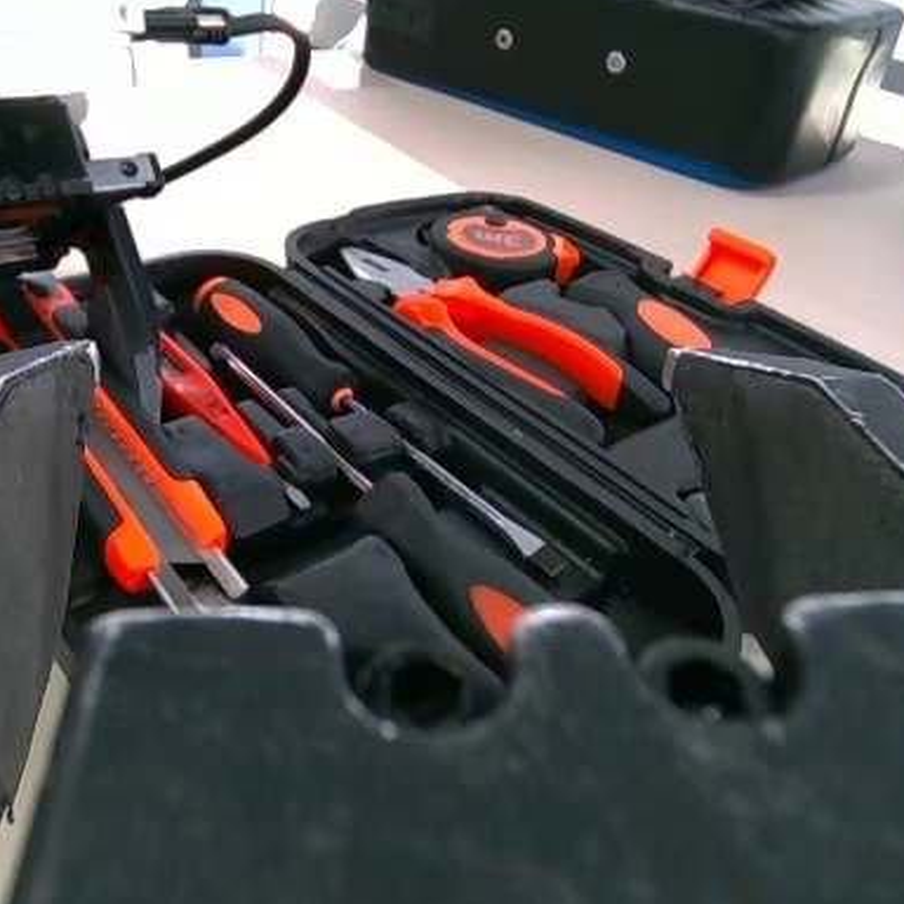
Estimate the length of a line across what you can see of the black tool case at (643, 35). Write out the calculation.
Actual span ≈ 37.5 cm
Edge pixels: (368, 2), (886, 66)
Span in pixels = √((886 - 368)² + (66 - 2)²) = 522 px
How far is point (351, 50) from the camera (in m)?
0.825
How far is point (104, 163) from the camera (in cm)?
26.8
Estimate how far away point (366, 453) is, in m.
0.273
